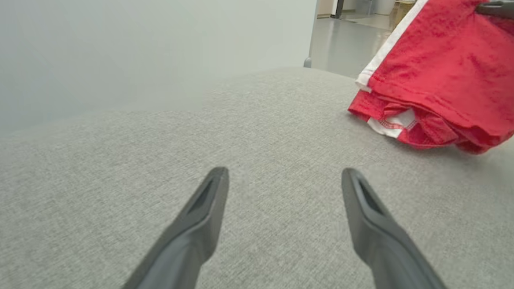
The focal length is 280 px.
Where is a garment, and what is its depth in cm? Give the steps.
Pixel: (465, 70)
Edge pixels: (411, 144), (504, 19)
Size in pixels = √((504 - 411)² + (144 - 19)²) = 156 px
True size ≈ 15.1 cm
Distance = focal length × true size / size in pixels = 280 × 15.1 / 156 = 27.1 cm
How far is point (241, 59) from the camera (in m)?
0.828
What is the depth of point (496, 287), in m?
0.163
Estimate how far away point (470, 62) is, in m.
0.268
